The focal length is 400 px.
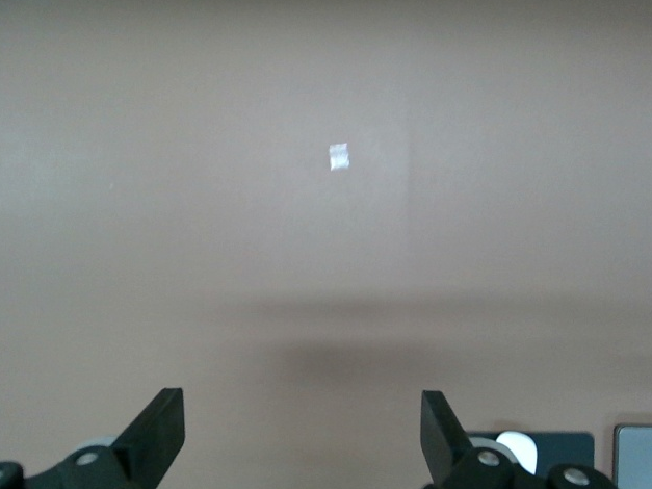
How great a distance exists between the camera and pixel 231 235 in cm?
55.8

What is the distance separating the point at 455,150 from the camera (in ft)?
1.714

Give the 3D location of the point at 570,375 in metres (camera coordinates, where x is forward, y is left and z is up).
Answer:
(0.535, -0.329, -0.176)

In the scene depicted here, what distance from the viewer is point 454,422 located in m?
0.123

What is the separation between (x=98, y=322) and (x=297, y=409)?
318 mm

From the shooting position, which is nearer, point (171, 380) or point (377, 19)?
point (377, 19)

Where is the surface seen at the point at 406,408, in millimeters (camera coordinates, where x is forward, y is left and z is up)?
(558, -112, -229)

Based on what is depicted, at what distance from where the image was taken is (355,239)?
1.786ft

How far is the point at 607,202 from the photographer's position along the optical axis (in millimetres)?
512

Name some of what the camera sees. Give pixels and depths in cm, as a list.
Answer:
- mouse (514, 447): 53.6 cm

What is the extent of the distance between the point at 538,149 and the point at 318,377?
42.2 cm

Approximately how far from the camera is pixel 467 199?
527 millimetres

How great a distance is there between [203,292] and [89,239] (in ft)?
0.597

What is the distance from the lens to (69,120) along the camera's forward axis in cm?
56.4

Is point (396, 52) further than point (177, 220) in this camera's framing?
No

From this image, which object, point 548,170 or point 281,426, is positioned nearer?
point 548,170

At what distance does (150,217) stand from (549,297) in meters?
0.555

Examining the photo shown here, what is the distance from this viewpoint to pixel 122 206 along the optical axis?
22.38 inches
